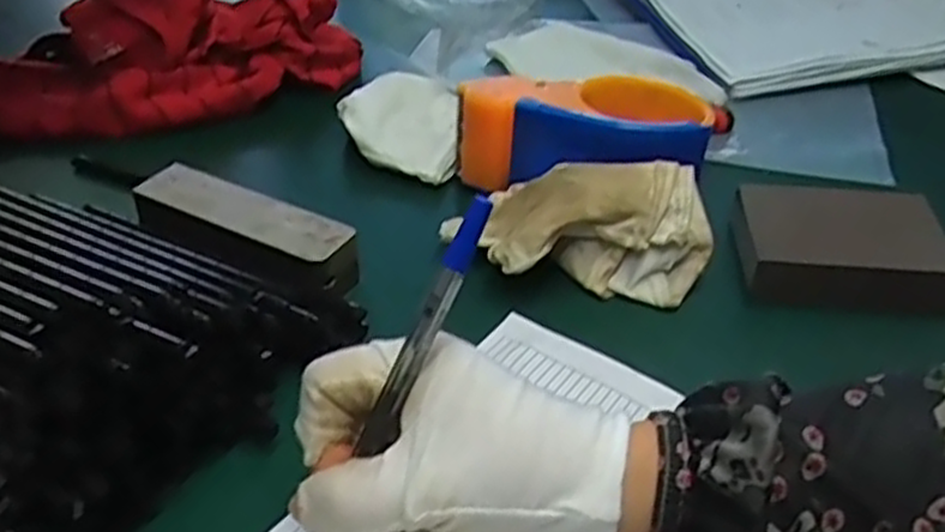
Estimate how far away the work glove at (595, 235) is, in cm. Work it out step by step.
Edges: (491, 197), (713, 239)
True span ≈ 11.1 cm
Apparent span = √((713 − 491)² + (239 − 197)²) = 226 px
Focal length ≈ 840 px
Distance from the camera = focal length × true span ÷ apparent span = 840 × 11.1 ÷ 226 = 41.3 cm
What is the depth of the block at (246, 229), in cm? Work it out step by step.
Edges: (133, 188), (359, 270)
True span ≈ 12.0 cm
Apparent span = √((359 − 133)² + (270 − 188)²) = 240 px
Distance from the camera = focal length × true span ÷ apparent span = 840 × 12.0 ÷ 240 = 42.0 cm
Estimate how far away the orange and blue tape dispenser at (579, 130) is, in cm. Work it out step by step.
Edges: (459, 123), (733, 123)
True span ≈ 15.4 cm
Apparent span = 733 − 459 = 274 px
Distance from the camera = focal length × true span ÷ apparent span = 840 × 15.4 ÷ 274 = 47.2 cm
